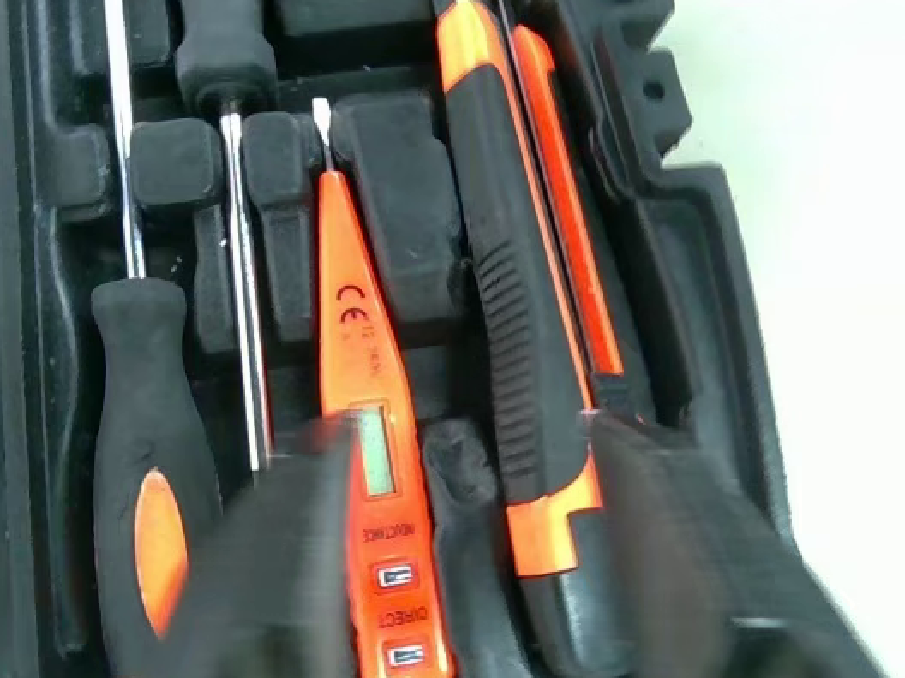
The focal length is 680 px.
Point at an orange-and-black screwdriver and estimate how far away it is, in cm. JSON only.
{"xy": [539, 367], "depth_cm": 12.2}
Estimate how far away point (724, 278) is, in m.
0.131
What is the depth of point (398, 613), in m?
0.117
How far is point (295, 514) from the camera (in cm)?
8.1
